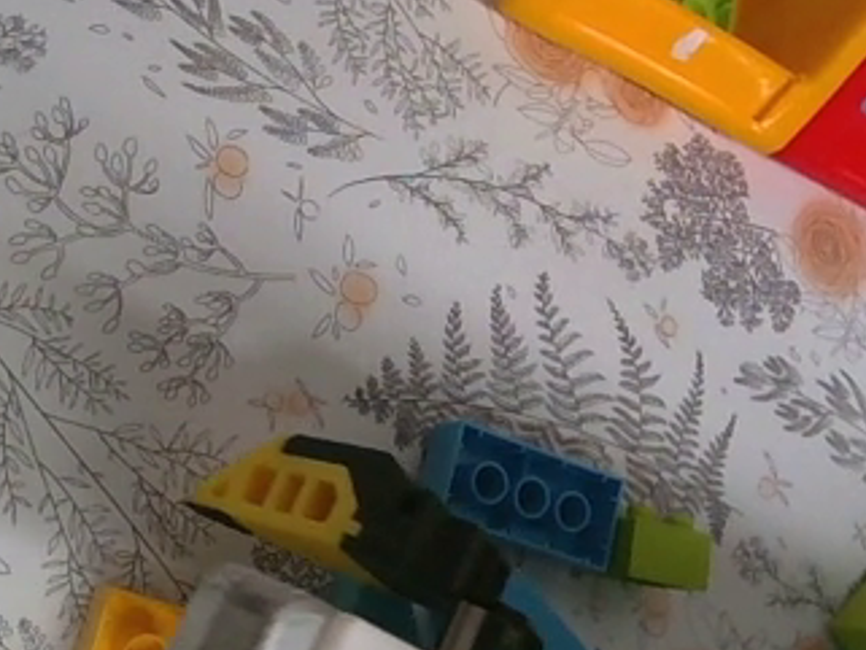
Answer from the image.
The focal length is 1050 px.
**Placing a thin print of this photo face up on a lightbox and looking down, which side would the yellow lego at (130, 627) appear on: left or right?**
left

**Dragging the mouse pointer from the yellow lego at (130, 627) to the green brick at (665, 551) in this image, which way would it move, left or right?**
right

